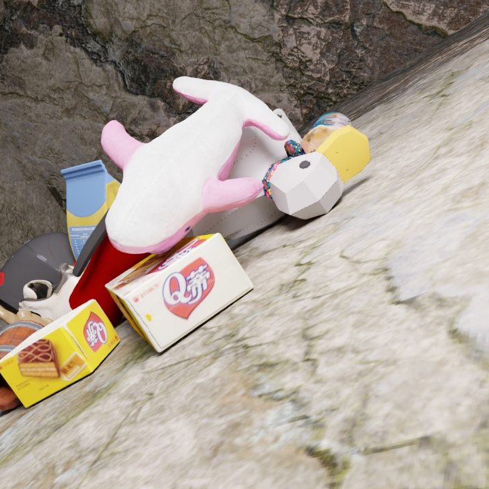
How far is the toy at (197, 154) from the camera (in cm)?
68.7
